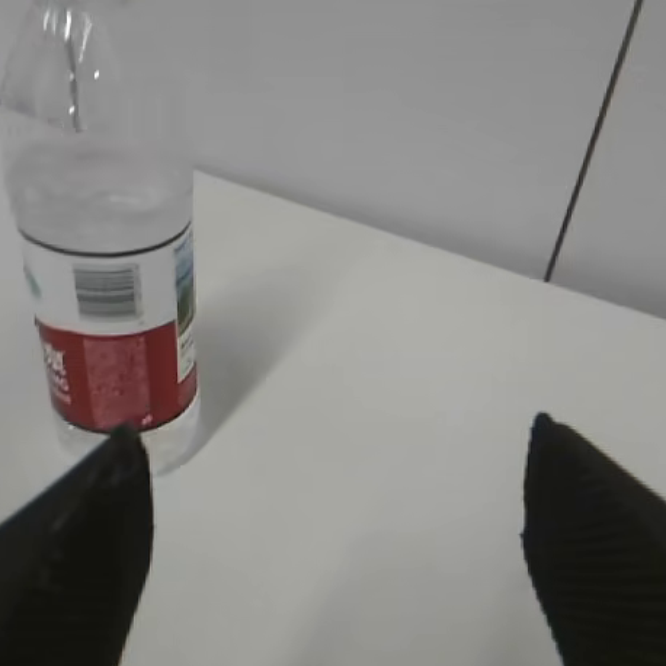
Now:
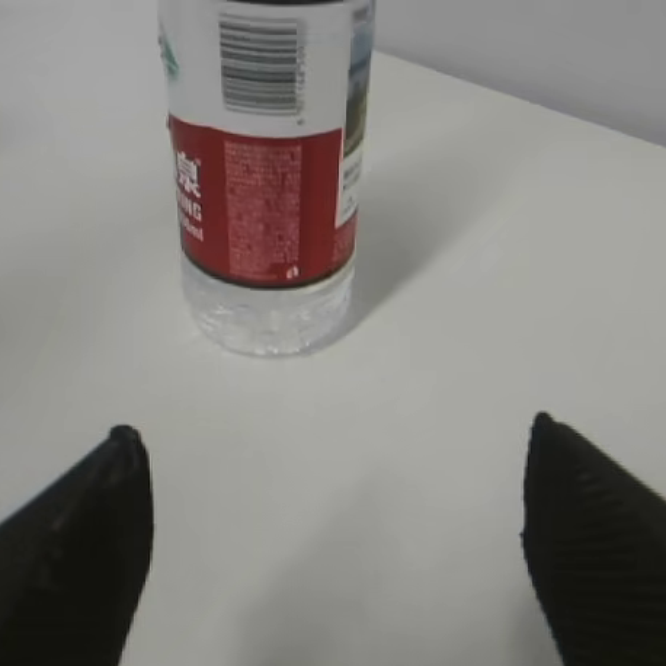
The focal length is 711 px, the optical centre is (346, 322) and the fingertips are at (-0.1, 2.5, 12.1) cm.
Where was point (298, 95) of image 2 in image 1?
[138, 307]
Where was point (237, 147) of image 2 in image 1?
[93, 343]
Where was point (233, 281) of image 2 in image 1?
[98, 431]
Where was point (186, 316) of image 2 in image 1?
[60, 451]
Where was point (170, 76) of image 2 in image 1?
[34, 294]
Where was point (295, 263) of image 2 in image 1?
[149, 413]
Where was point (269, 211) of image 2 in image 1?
[123, 382]
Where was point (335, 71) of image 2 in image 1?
[164, 287]
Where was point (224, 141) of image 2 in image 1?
[83, 340]
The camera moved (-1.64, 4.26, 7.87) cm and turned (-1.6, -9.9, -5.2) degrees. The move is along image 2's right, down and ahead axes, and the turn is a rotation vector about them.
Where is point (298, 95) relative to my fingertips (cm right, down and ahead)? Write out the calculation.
In image 1: (138, 307)
Lens distortion: small
Without the rotation = (138, 307) rotated by (1.6, 9.9, 5.2) degrees = (269, 275)
Parallax in y = 275 - 95 = 180 px
Pixels from centre = 275 - 322 = -47 px
Depth = (focal length * move down - pixels from centre * move ahead) / parallax = (711 * 4.26 - (-47) * 7.87) / 180 = (3028.86 - (-369.89)) / 180 = 3398.75 / 180 = 18.9 cm
Right of the camera = (x - centre x) * depth / focal length = (298 - 346) * 18.9 / 711 = -1.3 cm
Down from the camera = (y - centre y) * depth / focal length = (95 - 322) * 18.9 / 711 = -6.0 cm
From the fingertips = (right, down, depth) - fingertips = (-1.3, -6.0, 18.9) - (-0.1, 2.5, 12.1) = (-1.2, -8.5, 6.8) cm
Between the fingers? no
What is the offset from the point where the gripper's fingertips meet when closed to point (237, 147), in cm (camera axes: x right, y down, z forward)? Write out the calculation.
In image 1: (93, 343)
Lens distortion: small
Without the rotation = (93, 343) rotated by (1.6, 9.9, 5.2) degrees = (225, 306)
Parallax in y = 306 - 147 = 159 px
Pixels from centre = 306 - 322 = -16 px
Depth = (focal length * move down - pixels from centre * move ahead) / parallax = (711 * 4.26 - (-16) * 7.87) / 159 = (3028.86 - (-125.92)) / 159 = 3154.78 / 159 = 19.8 cm
Right of the camera = (x - centre x) * depth / focal length = (237 - 346) * 19.8 / 711 = -3.0 cm
Down from the camera = (y - centre y) * depth / focal length = (147 - 322) * 19.8 / 711 = -4.9 cm
From the fingertips = (right, down, depth) - fingertips = (-3.0, -4.9, 19.8) - (-0.1, 2.5, 12.1) = (-2.9, -7.4, 7.7) cm
Between the fingers? no
